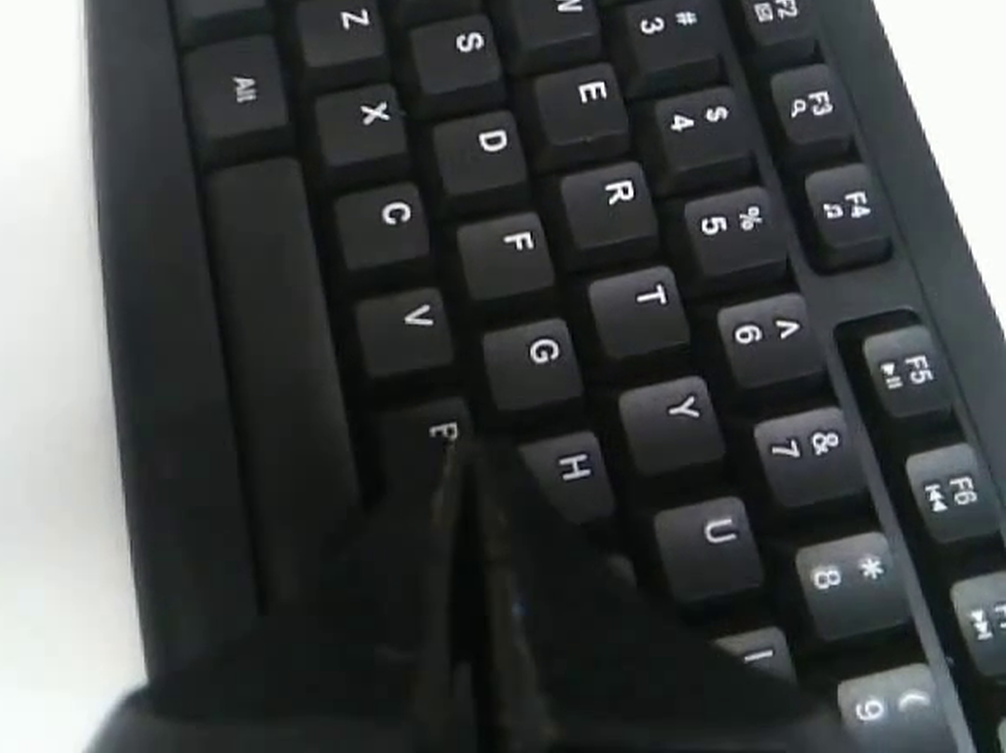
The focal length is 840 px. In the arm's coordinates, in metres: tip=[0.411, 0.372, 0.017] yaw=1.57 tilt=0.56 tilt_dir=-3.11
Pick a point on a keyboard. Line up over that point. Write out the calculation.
Keyboard: at (587, 196)
Spot straight below the gripper: (465, 541)
Error right in the picture ~ 0.020 m
Error up in the picture ~ 0.055 m
Picture right, in the arm's axes = (cos(yaw), sin(yaw)) = (cos(1.57), sin(1.57)) = (0.001, 1.000)
Picture up, in the arm's axes = (-sin(yaw), cos(yaw)) = (-1.000, 0.001)
Move = error right * picture right + error up * picture up = 0.020 * (0.001, 1.000) + 0.055 * (-1.000, 0.001) = (-0.055, 0.020) m
New position = tip + move = (0.411, 0.372) + (-0.055, 0.020) = (0.356, 0.392) m
Distance to move = sqrt((-0.055)**2 + 0.020**2) = 0.059 m
Lined up before the move (within 0.02 m)? 0.059 >= 0.02, so no
